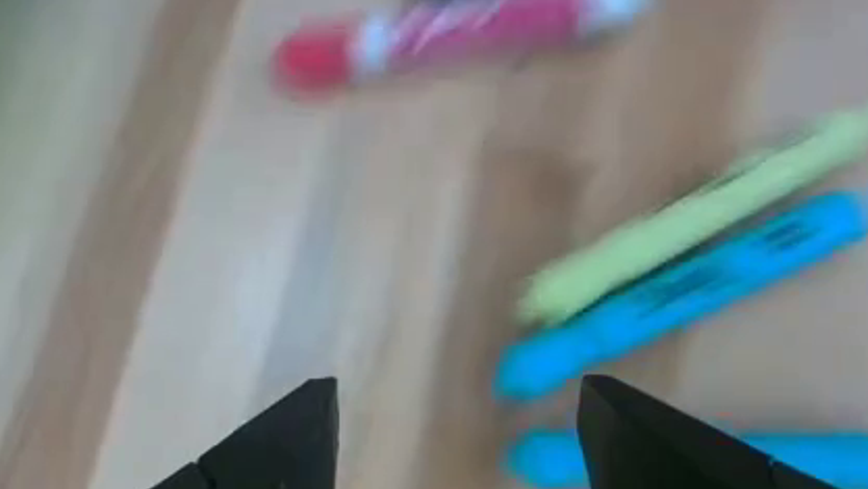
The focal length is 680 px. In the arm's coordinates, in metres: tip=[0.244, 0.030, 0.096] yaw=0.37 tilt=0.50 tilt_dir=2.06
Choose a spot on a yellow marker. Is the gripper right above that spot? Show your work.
Yellow marker: at (841, 138)
Spot straight below the gripper: (460, 401)
Gap right in the picture ~ 0.120 m
Gap up in the picture ~ 0.080 m
Picture right, in the arm's axes = (cos(yaw), sin(yaw)) = (cos(0.37), sin(0.37)) = (0.932, 0.362)
Picture up, in the arm's axes = (-sin(yaw), cos(yaw)) = (-0.362, 0.932)
Move = gap right * picture right + gap up * picture up = 0.120 * (0.932, 0.362) + 0.080 * (-0.362, 0.932) = (0.083, 0.118) m
Goal = tip + move = (0.244, 0.030) + (0.083, 0.118) = (0.327, 0.148) m
Distance to move = sqrt(0.083**2 + 0.118**2) = 0.144 m
Lined up (within 0.02 m)? 0.144 >= 0.02, so no
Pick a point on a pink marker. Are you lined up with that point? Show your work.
Pink marker: at (346, 50)
Spot straight below the gripper: (460, 401)
Gap right in the picture ~ -0.034 m
Gap up in the picture ~ 0.112 m
Picture right, in the arm's axes = (cos(yaw), sin(yaw)) = (cos(0.37), sin(0.37)) = (0.932, 0.362)
Picture up, in the arm's axes = (-sin(yaw), cos(yaw)) = (-0.362, 0.932)
Move = gap right * picture right + gap up * picture up = -0.034 * (0.932, 0.362) + 0.112 * (-0.362, 0.932) = (-0.072, 0.092) m
Goal = tip + move = (0.244, 0.030) + (-0.072, 0.092) = (0.172, 0.122) m
Distance to move = sqrt((-0.072)**2 + 0.092**2) = 0.117 m
Lined up (within 0.02 m)? 0.117 >= 0.02, so no
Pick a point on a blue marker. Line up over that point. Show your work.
Blue marker: at (679, 296)
Spot straight below the gripper: (460, 401)
Gap right in the picture ~ 0.068 m
Gap up in the picture ~ 0.032 m
Picture right, in the arm's axes = (cos(yaw), sin(yaw)) = (cos(0.37), sin(0.37)) = (0.932, 0.362)
Picture up, in the arm's axes = (-sin(yaw), cos(yaw)) = (-0.362, 0.932)
Move = gap right * picture right + gap up * picture up = 0.068 * (0.932, 0.362) + 0.032 * (-0.362, 0.932) = (0.052, 0.054) m
Goal = tip + move = (0.244, 0.030) + (0.052, 0.054) = (0.296, 0.084) m
Distance to move = sqrt(0.052**2 + 0.054**2) = 0.075 m
Already lined up (within 0.02 m)? 0.075 >= 0.02, so no
